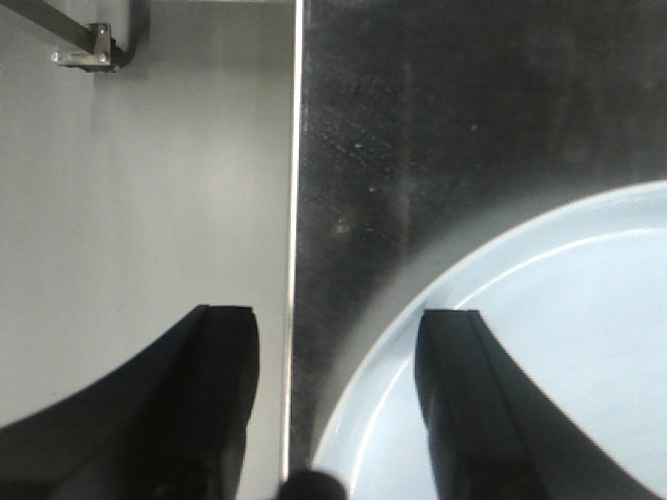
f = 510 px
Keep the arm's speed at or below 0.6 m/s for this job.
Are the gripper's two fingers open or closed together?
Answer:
The two fingers are open, with a gap between them.
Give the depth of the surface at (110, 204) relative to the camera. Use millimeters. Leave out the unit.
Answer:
943
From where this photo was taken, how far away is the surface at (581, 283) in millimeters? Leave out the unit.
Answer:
137
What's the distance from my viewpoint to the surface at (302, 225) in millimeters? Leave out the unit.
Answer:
141
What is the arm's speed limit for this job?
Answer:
0.6 m/s
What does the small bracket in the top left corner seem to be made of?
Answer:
Metal
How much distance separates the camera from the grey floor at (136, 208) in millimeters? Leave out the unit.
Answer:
942
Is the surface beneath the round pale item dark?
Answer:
Yes, the round pale item is on a dark surface.
